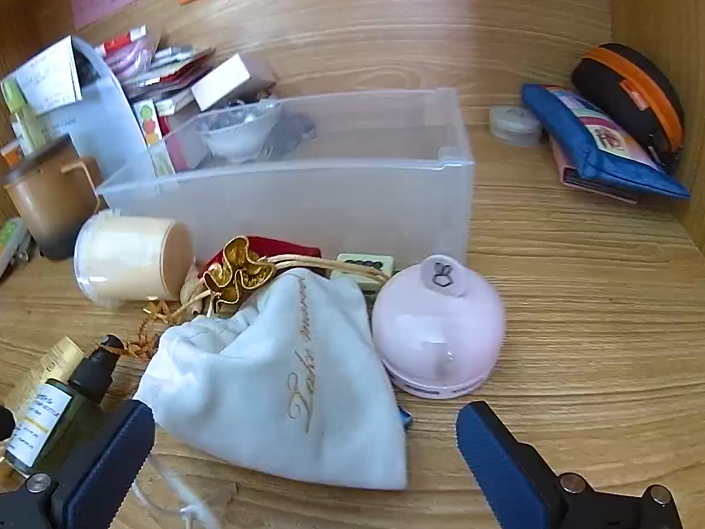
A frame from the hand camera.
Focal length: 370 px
Question: Camera directions only: what left/right, up/down and forward/back move takes the blue wallet @ column 600, row 147 to the gold ribbon ornament @ column 239, row 268? Use inches. Use signs: + is right and up and forward. Format: JSON
Answer: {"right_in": -10.0, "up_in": -4.0, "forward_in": -0.9}

Question: Is the measured width of the white drawstring pouch @ column 286, row 384 above 5 inches? Format: JSON
Answer: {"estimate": false}

Question: Getting the white drawstring pouch @ column 286, row 384 to the pink dome jar @ column 440, row 328 means moving it which way on screen, right or left? Format: JSON
Answer: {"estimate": "right"}

Question: Looking from the white drawstring pouch @ column 286, row 384 in the image, is the gold ribbon ornament @ column 239, row 268 up or down? Format: JSON
Answer: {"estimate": "up"}

Question: For the white drawstring pouch @ column 286, row 384 to reach the blue wallet @ column 600, row 147, which depth direction relative to the camera is needed: farther or closer? Format: JSON
Answer: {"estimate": "farther"}

